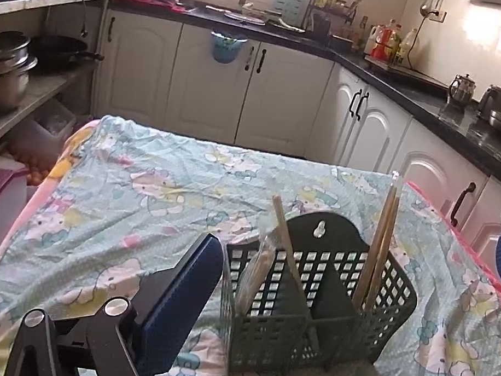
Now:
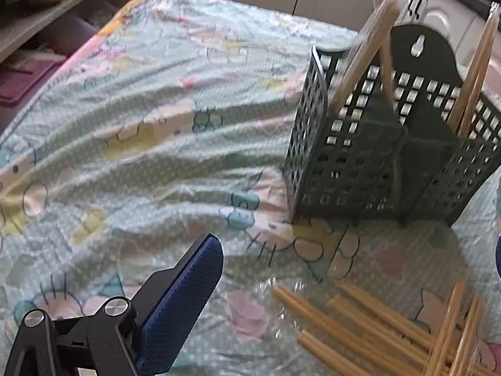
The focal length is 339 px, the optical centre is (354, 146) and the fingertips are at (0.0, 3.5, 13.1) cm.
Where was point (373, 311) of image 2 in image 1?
out of view
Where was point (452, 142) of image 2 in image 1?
[353, 316]
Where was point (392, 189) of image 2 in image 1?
[312, 344]
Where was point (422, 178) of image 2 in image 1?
[333, 340]
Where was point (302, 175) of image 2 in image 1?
[229, 343]
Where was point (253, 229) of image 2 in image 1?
out of view
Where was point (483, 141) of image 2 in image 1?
[386, 306]
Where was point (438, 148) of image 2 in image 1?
[342, 321]
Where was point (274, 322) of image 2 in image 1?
out of view
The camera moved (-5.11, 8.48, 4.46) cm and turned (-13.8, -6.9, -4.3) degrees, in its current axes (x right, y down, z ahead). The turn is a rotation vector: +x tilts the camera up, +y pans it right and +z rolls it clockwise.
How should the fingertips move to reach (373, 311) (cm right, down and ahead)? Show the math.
Same point in image 1: out of view, so can't triangulate
Depth ≈ 22.4 cm
Right of the camera ≈ 1.4 cm
Down from the camera ≈ 12.0 cm
Offset = (right, down, depth) - fingertips = (1.4, 12.0, 22.4) - (0.0, 3.5, 13.1) = (1.4, 8.5, 9.3) cm
Between the fingers? no
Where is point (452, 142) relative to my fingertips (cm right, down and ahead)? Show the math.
Same point in image 1: (353, 316)
Lens distortion: too large to triangulate
Depth ≈ 25.6 cm
Right of the camera ≈ 7.6 cm
Down from the camera ≈ -0.3 cm
Offset = (right, down, depth) - fingertips = (7.6, -0.3, 25.6) - (0.0, 3.5, 13.1) = (7.6, -3.8, 12.5) cm
Between the fingers? no
